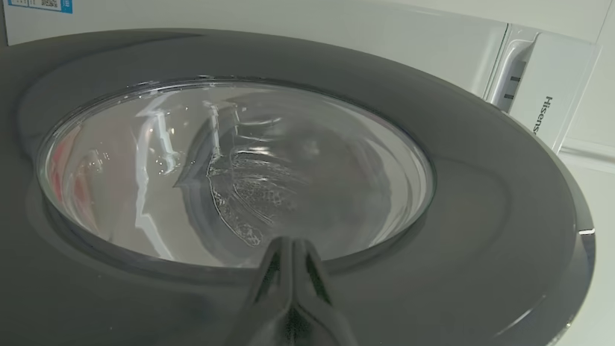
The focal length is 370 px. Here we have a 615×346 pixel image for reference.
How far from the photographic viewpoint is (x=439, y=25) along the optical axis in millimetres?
381

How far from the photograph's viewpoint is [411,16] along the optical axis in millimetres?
384

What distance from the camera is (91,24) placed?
0.429 m

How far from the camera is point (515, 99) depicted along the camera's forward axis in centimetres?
38.5

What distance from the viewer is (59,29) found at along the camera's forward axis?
0.436m

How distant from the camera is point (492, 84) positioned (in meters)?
0.384

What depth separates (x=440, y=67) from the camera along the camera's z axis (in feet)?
1.275

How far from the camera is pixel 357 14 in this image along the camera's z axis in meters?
0.390

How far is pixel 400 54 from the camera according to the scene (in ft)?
1.283
